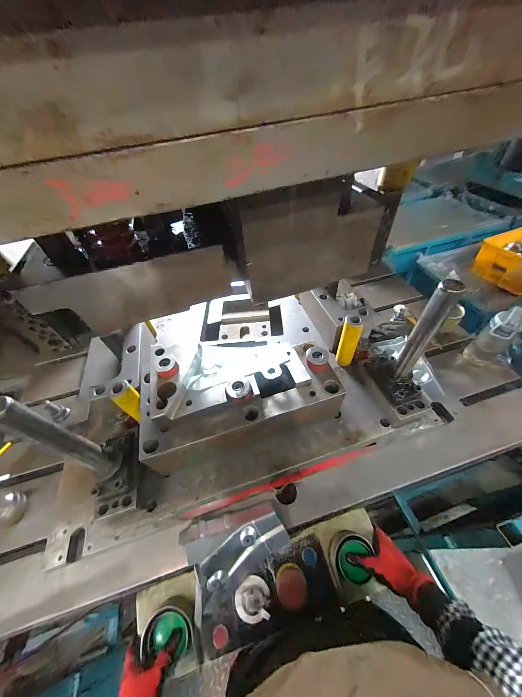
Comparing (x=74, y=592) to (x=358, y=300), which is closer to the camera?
(x=74, y=592)

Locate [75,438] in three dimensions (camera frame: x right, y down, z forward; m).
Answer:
(-0.270, 0.130, 0.349)

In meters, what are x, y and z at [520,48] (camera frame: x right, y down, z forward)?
(0.116, -0.134, 0.108)

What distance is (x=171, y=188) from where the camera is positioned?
10.8cm

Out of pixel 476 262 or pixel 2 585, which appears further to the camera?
pixel 476 262

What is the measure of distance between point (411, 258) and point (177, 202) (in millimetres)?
2238

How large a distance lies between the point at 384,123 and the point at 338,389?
39.3cm

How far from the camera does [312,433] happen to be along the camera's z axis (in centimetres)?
49.2

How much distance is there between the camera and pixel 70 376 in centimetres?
82.1

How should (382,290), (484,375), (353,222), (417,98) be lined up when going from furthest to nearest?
(382,290), (484,375), (353,222), (417,98)

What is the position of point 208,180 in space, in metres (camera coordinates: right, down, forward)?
(-0.024, -0.077, 0.110)

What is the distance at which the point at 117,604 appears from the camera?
77.0cm

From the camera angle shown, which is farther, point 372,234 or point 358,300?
point 358,300

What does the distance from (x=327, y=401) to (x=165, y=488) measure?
36.0 cm

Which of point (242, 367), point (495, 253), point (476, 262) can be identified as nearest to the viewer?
point (242, 367)

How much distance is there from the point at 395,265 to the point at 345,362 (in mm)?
1813

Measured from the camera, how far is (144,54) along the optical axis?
78mm

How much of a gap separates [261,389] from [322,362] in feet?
0.432

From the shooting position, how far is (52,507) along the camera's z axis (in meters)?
0.596

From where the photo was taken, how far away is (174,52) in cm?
7.9

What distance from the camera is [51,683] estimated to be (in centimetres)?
60.7

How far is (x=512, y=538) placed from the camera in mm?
505
